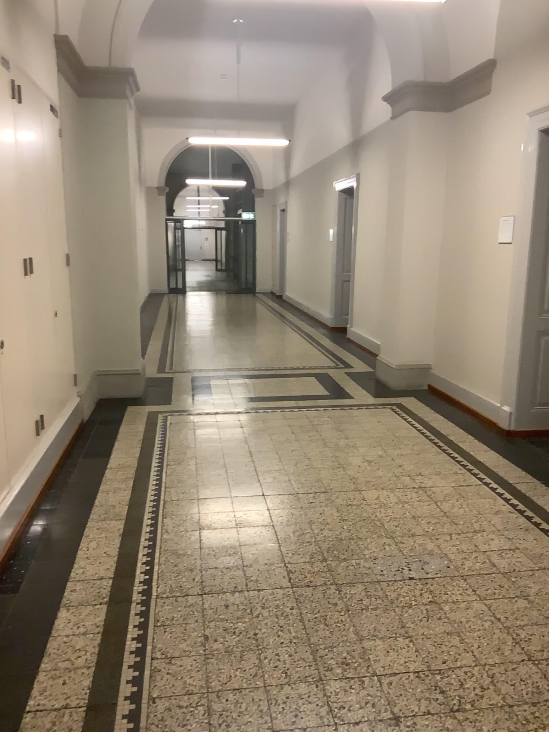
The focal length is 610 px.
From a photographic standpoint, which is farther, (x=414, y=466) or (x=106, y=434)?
(x=106, y=434)

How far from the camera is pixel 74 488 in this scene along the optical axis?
12.2ft

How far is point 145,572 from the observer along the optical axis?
2.84 meters

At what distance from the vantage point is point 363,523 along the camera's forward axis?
3.36 metres

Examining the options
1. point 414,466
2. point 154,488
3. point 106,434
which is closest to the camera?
point 154,488

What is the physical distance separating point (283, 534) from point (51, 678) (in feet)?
4.49

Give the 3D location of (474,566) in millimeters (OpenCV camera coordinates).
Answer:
(963, 996, 2912)

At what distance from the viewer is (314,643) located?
7.70 feet

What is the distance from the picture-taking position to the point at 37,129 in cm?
383

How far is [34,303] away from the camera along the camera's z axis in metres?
3.62

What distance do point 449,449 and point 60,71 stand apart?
413cm

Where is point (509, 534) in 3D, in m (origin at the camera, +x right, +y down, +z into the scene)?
(1.25, 0.94, 3.22)

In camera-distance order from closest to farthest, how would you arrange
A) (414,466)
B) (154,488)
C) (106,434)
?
(154,488)
(414,466)
(106,434)

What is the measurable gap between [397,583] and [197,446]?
2.10m

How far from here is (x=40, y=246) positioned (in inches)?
150

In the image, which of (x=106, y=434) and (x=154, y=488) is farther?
(x=106, y=434)

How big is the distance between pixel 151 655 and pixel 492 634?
133 cm

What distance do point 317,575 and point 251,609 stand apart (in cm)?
40

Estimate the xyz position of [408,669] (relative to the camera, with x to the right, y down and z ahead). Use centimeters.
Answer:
(49, 113, 221)

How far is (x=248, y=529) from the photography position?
327 cm

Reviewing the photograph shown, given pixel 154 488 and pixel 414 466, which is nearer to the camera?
pixel 154 488

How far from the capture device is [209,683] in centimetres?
213

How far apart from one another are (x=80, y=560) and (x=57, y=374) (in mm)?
1807
